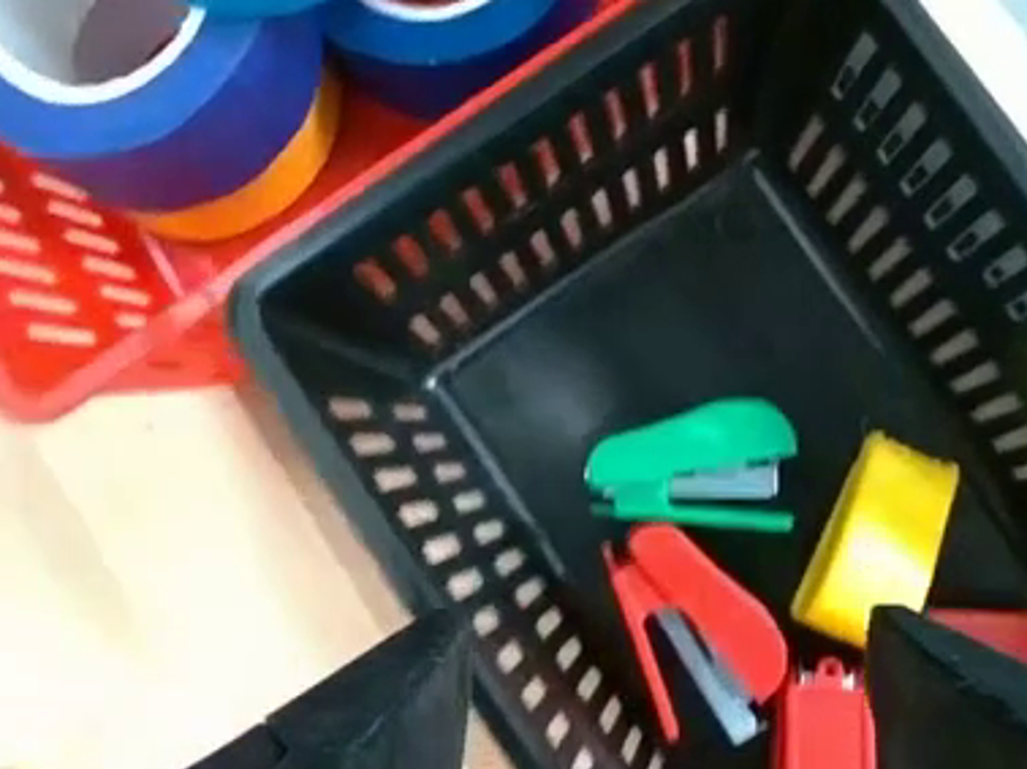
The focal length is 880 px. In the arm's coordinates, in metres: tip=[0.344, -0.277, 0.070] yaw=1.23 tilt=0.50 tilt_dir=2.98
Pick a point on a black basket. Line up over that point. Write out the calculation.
Black basket: at (1017, 408)
Going straight down, the gripper lands at: (683, 627)
Offset right in the image ≈ 0.060 m
Offset up in the image ≈ 0.039 m
Image right, in the arm's axes = (cos(yaw), sin(yaw)) = (cos(1.23), sin(1.23)) = (0.334, 0.942)
Image up, in the arm's axes = (-sin(yaw), cos(yaw)) = (-0.942, 0.334)
Move = offset right × image right + offset up × image up = 0.060 × (0.334, 0.942) + 0.039 × (-0.942, 0.334) = (-0.017, 0.070) m
Goal = tip + move = (0.344, -0.277) + (-0.017, 0.070) = (0.327, -0.207) m
Distance to move = √((-0.017)² + 0.070²) = 0.072 m
Already lined up (within 0.02 m)? 0.072 ≥ 0.02, so no
